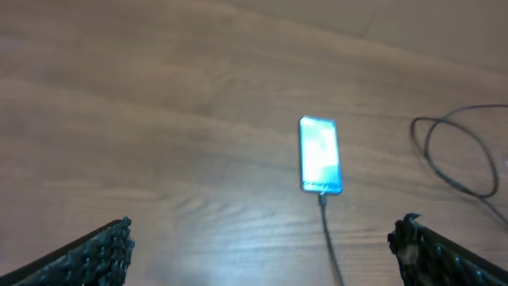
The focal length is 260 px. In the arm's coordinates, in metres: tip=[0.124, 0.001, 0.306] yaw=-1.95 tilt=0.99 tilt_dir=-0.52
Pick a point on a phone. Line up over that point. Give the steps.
Phone: pixel (321, 174)
Going straight down, the gripper lands at: (206, 274)
Error right in the picture ≈ 0.193 m
Error up in the picture ≈ 0.170 m
Picture right, in the arm's axes = (cos(yaw), sin(yaw)) = (cos(-1.95), sin(-1.95)) = (-0.370, -0.929)
Picture up, in the arm's axes = (-sin(yaw), cos(yaw)) = (0.929, -0.370)
Move = error right × picture right + error up × picture up = 0.193 × (-0.370, -0.929) + 0.170 × (0.929, -0.370) = (0.087, -0.242) m
Target = tip + move = (0.124, 0.001) + (0.087, -0.242) = (0.211, -0.241) m
Distance to move = √(0.087² + (-0.242)²) = 0.257 m
Lined up to begin with (within 0.02 m)? 0.257 ≥ 0.02, so no
